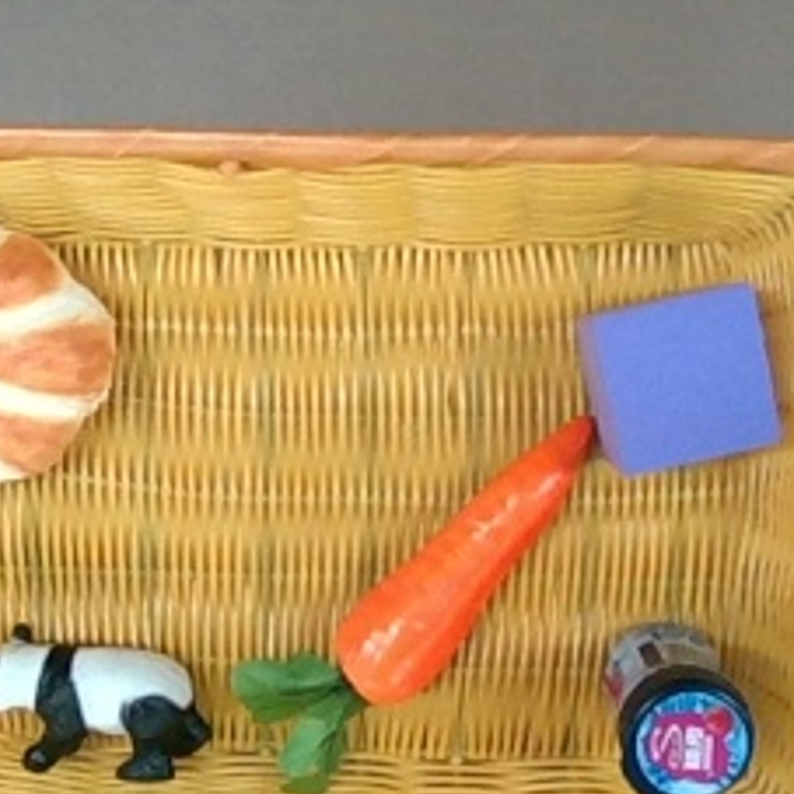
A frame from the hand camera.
**Tell me how wide the purple block is.**
65 mm

**Straight-line distance, the purple block at pixel (676,365) to the carrot at pixel (403,634)?**
147 mm

**How far is the tray at pixel (341,306) located from the small bottle at pixel (683,722)?**
216 mm

